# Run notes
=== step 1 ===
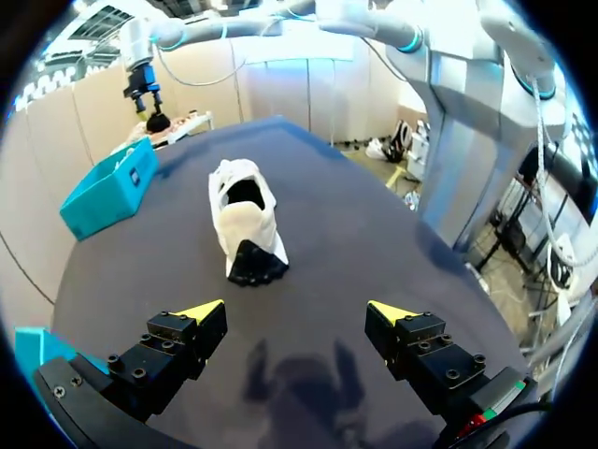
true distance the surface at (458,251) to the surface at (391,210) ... 52.5 cm
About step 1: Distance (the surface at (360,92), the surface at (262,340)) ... 270.5 cm
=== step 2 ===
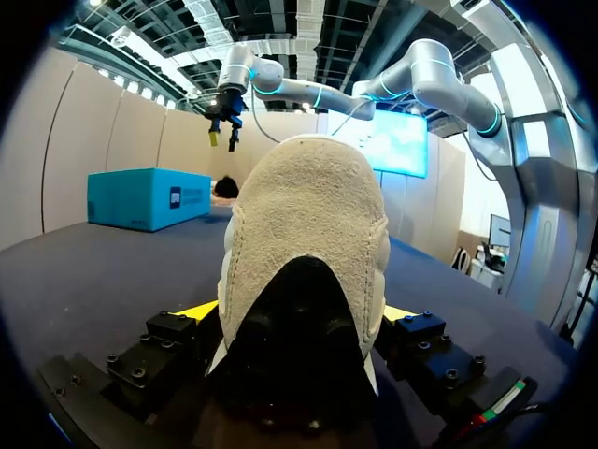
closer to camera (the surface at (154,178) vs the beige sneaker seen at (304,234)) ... the beige sneaker seen at (304,234)
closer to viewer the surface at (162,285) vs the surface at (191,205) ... the surface at (162,285)
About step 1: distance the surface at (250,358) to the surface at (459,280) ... 34.3 cm
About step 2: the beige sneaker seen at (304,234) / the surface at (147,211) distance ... 43.7 cm
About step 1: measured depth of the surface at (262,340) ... 21.3 cm
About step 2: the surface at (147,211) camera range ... 33.9 cm
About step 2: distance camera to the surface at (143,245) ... 26.5 cm
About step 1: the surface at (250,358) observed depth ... 19.5 cm
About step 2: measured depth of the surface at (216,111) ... 45.3 cm
